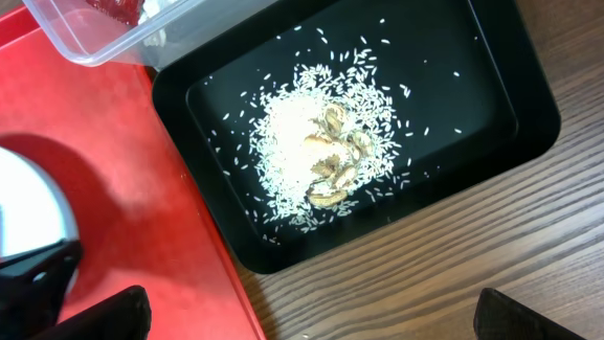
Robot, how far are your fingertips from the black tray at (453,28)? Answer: 259 millimetres away.
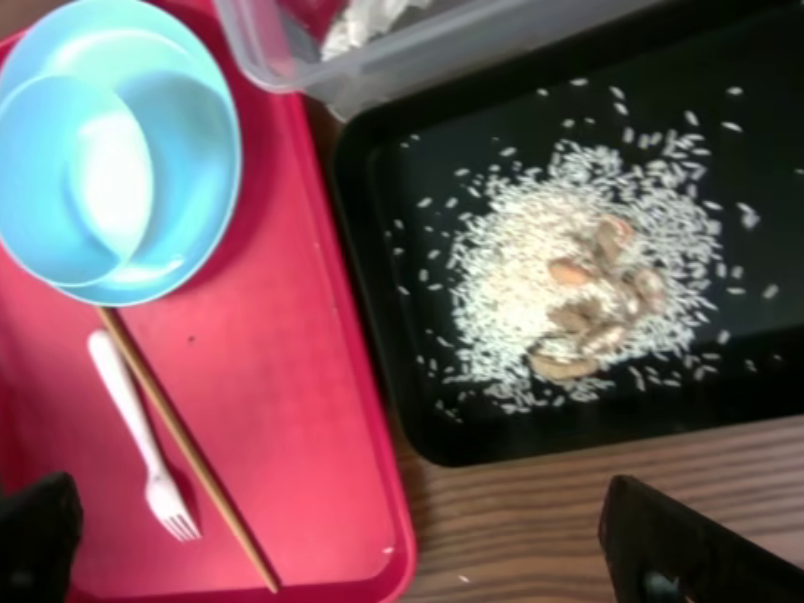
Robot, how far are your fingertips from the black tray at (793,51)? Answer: 294 millimetres away.
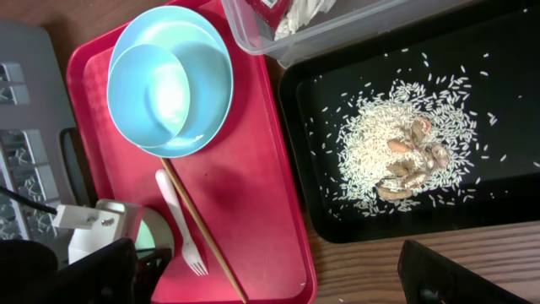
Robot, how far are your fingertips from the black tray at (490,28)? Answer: 292 millimetres away.
